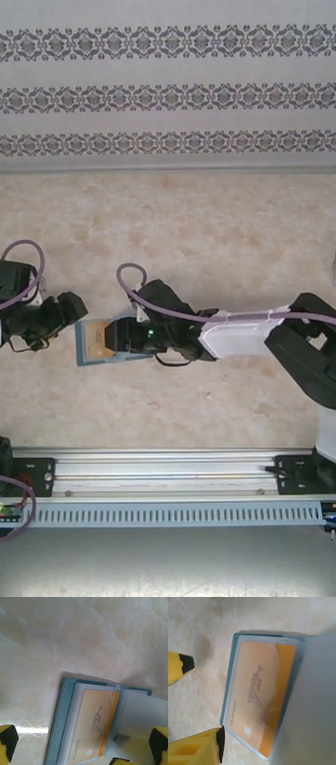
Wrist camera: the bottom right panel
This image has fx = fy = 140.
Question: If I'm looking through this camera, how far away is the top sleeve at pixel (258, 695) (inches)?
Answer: Around 4.4in.

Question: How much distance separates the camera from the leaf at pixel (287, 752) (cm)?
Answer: Around 8.3cm.

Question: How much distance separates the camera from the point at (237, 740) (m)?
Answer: Around 0.149m.

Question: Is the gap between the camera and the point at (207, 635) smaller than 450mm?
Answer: Yes.

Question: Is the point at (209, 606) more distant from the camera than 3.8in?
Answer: Yes.

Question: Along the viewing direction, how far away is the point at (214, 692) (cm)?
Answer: Around 17.9cm.

